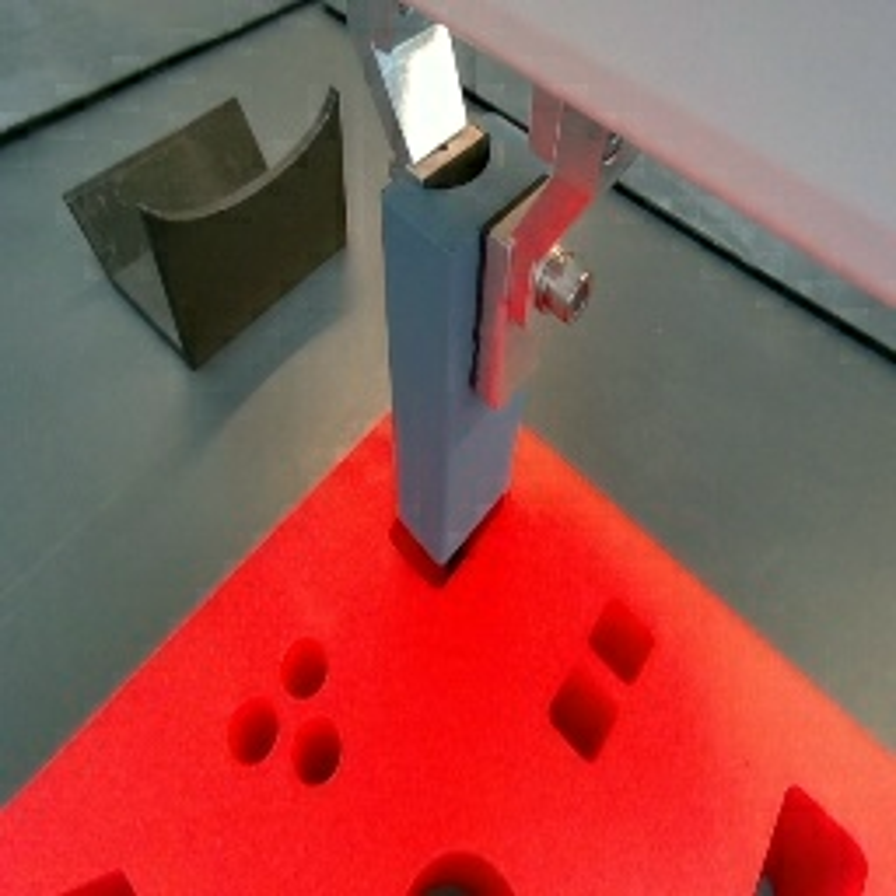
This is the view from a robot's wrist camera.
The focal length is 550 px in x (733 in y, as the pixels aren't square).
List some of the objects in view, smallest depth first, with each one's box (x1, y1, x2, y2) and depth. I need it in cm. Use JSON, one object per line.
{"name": "red board with holes", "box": [0, 424, 896, 896], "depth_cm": 19.2}
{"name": "dark gray plastic bracket", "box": [63, 91, 346, 368], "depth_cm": 26.4}

